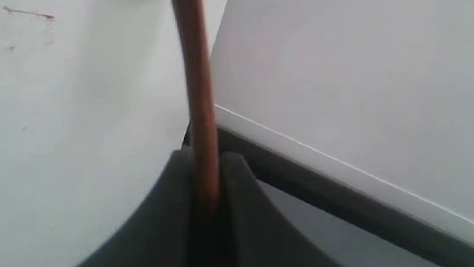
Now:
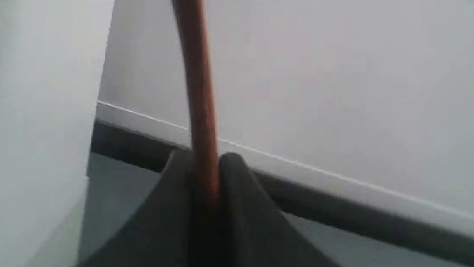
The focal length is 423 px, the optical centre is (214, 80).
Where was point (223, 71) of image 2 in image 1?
[311, 72]
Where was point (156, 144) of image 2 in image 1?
[236, 138]
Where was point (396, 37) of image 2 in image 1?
out of view
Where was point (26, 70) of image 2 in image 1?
[159, 64]
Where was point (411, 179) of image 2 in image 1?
out of view
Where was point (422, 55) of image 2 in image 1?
out of view
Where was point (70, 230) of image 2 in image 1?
hidden
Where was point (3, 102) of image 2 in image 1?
[140, 93]
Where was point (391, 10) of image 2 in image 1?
out of view
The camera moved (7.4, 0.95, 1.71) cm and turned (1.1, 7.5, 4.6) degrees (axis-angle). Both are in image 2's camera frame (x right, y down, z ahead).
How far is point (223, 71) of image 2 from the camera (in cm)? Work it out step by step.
Same point in image 1: (311, 72)
Lens distortion: small
With the camera's turn undone = (311, 72) rotated by (-1.1, -7.5, -4.6) degrees = (254, 75)
Shift in x = 254 - 223 = 31 px
Pixels from centre = 254 - 214 = 40 px
Depth = (focal length * move right - pixels from centre * move ahead) / shift = (423 * 7.4 - 40 * 1.71) / 31 = (3130.2 - 68.4) / 31 = 3061.8 / 31 = 98.8 cm
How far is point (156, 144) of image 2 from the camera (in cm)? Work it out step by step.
Same point in image 1: (236, 138)
Lens distortion: small
With the camera's turn undone = (236, 138) rotated by (-1.1, -7.5, -4.6) degrees = (186, 147)
Shift in x = 186 - 156 = 30 px
Pixels from centre = 186 - 214 = -28 px
Depth = (focal length * move right - pixels from centre * move ahead) / shift = (423 * 7.4 - (-28) * 1.71) / 30 = (3130.2 - (-47.88)) / 30 = 3178.08 / 30 = 105.9 cm
